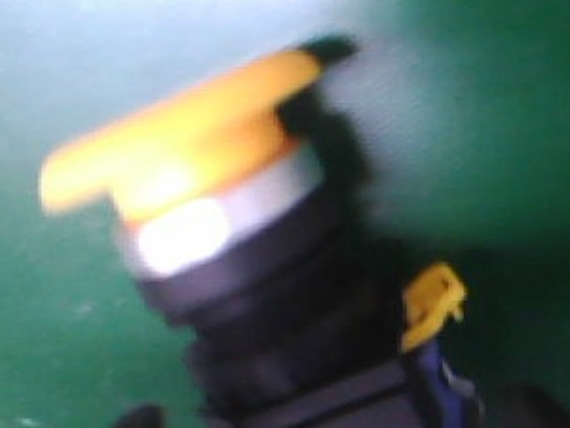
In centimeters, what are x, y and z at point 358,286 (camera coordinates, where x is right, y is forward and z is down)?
(1.0, 12.7, 1.0)

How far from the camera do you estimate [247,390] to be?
0.125 meters

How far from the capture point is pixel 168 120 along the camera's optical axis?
0.118m

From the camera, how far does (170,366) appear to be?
0.156m

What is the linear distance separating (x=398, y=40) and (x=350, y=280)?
0.036 metres

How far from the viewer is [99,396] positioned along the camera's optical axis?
0.159m

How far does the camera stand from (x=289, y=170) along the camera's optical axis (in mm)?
123

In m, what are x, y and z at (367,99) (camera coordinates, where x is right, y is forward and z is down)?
(0.012, 0.139, -0.017)

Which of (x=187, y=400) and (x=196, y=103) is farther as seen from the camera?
(x=187, y=400)

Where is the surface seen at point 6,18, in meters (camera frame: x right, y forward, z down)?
(-0.042, 0.144, -0.029)

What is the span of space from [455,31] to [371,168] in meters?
0.024

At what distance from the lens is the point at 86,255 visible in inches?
6.00

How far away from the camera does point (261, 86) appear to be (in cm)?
11.8

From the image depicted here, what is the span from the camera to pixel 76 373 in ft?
0.523

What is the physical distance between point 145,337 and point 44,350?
0.018 metres

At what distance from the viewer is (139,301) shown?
0.502 ft

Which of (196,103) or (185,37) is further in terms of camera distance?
(185,37)

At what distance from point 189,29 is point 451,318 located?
0.060 m

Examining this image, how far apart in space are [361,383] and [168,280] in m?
0.028

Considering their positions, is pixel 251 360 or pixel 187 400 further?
pixel 187 400

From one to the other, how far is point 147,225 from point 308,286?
0.022 metres
